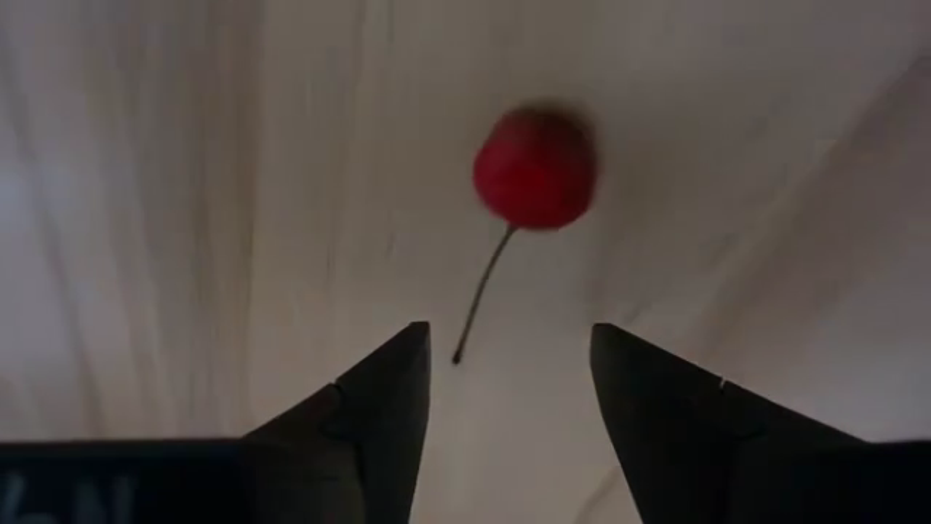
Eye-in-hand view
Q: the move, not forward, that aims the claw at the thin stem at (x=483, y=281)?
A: left: 0.3 inches, up: 0.5 inches
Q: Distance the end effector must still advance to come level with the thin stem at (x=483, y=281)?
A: 0.3 inches
